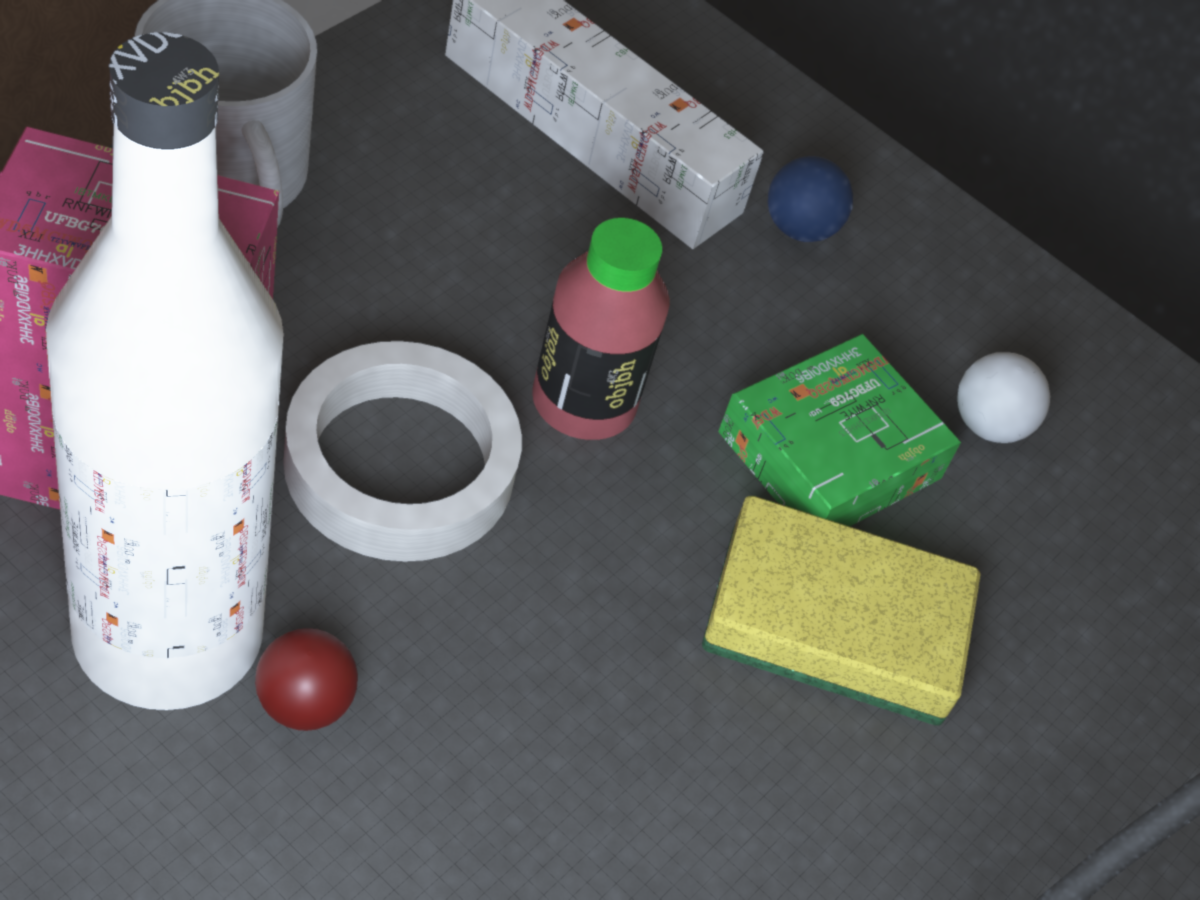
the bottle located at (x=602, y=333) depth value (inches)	32
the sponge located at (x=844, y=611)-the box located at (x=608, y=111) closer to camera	sponge
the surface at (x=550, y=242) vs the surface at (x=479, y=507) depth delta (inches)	5
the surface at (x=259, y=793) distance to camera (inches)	29
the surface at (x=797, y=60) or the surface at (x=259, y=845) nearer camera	surface at (x=259, y=845)
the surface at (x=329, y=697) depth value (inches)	29
